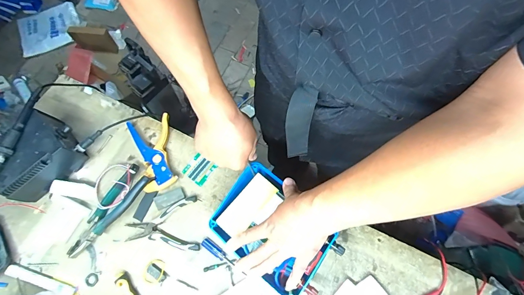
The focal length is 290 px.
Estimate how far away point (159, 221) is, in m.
0.559
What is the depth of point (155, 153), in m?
0.604
